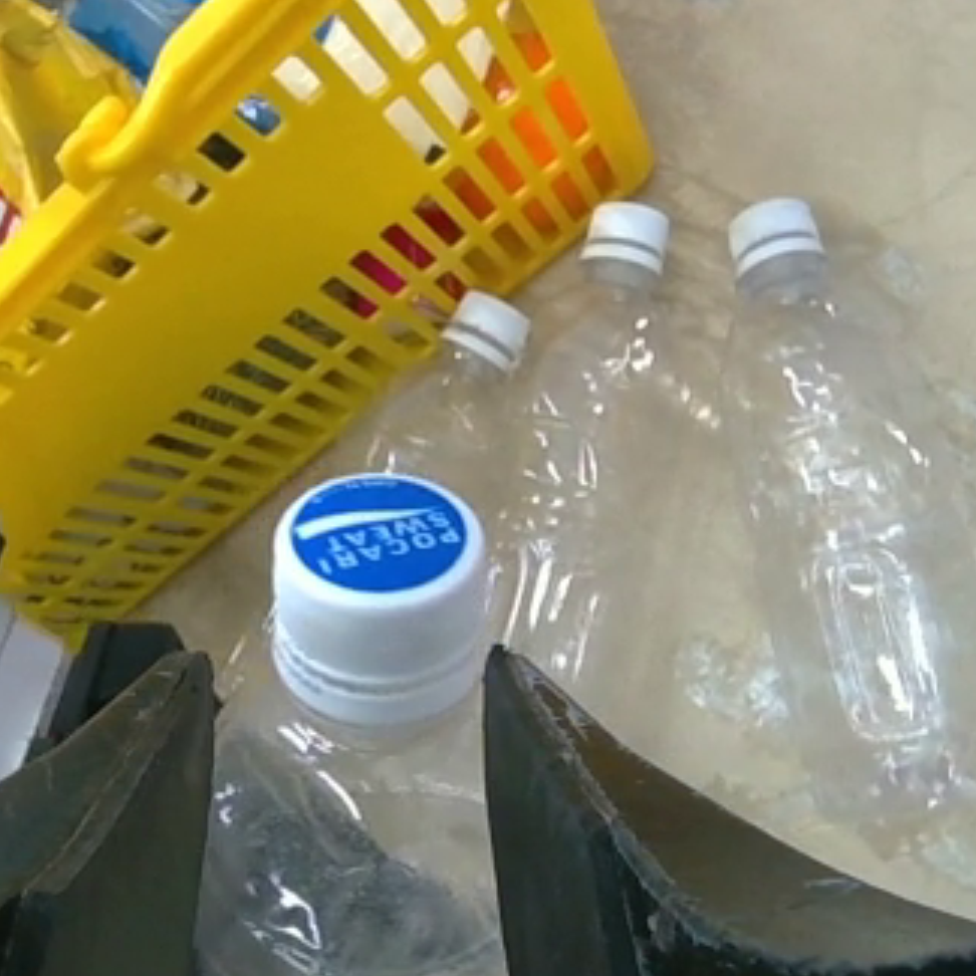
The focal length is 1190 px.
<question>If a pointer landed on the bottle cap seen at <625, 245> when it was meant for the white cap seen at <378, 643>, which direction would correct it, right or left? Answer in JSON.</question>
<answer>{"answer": "left"}</answer>
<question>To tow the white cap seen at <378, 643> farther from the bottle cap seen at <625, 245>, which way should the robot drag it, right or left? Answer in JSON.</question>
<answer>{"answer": "left"}</answer>
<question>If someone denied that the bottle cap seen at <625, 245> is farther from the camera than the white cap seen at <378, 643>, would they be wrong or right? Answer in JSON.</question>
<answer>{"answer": "wrong"}</answer>
